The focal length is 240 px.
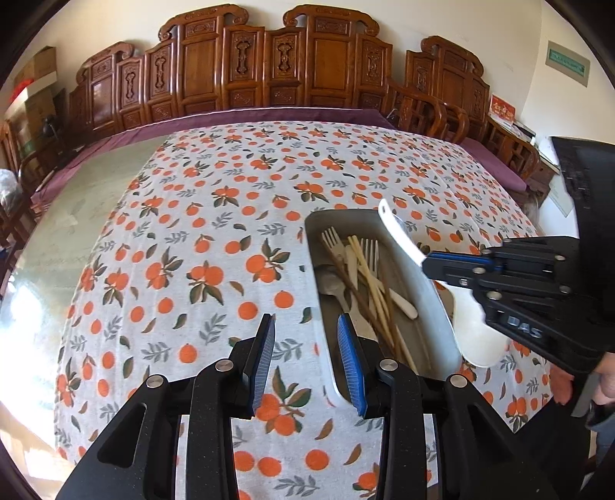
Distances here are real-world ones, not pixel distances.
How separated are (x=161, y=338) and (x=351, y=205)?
323 millimetres

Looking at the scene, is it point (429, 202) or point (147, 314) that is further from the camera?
point (429, 202)

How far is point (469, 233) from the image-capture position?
1.167ft

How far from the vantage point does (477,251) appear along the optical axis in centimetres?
32.8

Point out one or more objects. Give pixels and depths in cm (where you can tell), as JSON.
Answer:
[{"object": "orange-print tablecloth", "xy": [192, 231], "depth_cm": 30.8}, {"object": "metal tray", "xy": [423, 277]}, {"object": "metal spoon", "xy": [333, 285], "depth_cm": 25.5}]

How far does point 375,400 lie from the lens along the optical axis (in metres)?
0.062

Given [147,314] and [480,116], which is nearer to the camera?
[147,314]

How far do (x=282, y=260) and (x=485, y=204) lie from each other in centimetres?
49.2

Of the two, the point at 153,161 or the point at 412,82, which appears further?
the point at 412,82

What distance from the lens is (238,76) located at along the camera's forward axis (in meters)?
0.921

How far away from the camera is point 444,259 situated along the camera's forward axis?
150 mm

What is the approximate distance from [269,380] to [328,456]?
3.67 inches

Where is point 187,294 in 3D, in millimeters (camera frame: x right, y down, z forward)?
(-138, 38, 247)

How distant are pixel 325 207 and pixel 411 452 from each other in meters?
0.341

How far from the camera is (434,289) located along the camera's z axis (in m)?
0.211

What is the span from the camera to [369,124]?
3.120ft

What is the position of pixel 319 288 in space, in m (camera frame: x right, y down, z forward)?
(0.013, 0.029, 0.257)

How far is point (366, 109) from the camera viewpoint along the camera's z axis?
109.0 cm
